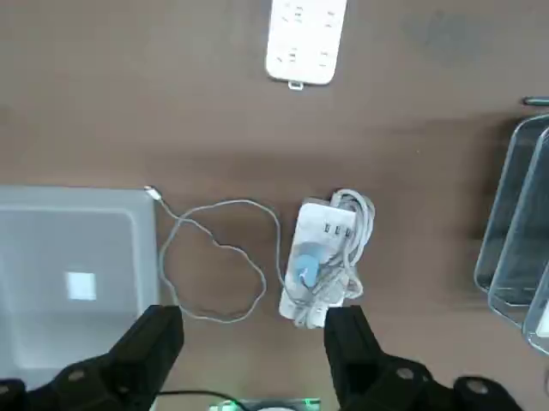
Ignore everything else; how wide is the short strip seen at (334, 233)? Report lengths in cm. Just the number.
9.0
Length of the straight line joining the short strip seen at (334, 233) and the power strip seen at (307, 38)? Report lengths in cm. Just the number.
23.8
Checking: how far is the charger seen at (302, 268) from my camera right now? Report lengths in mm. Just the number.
419
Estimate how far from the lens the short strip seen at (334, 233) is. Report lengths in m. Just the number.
0.439
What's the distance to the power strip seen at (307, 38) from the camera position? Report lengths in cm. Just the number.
37.0
